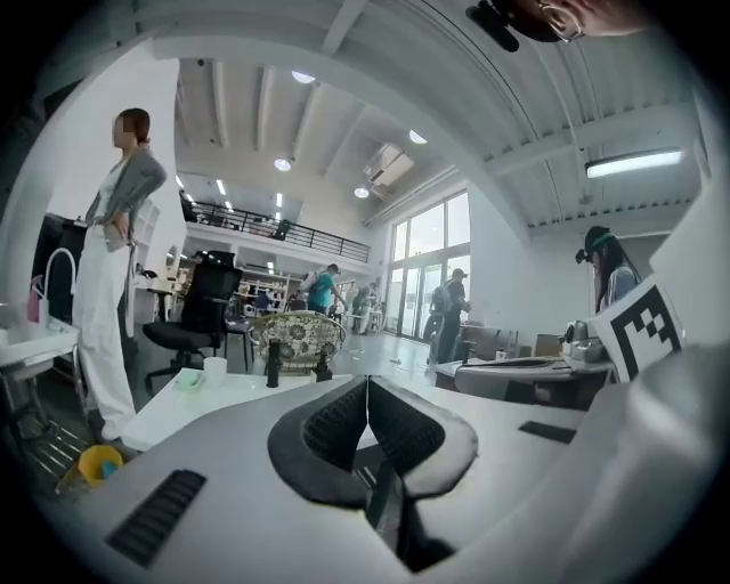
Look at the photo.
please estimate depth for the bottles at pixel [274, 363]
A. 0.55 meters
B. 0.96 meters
A

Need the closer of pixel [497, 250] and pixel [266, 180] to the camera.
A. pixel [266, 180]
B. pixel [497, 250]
B

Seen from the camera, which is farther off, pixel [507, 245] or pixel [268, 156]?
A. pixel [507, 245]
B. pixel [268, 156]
B

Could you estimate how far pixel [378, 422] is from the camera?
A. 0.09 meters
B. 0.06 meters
A

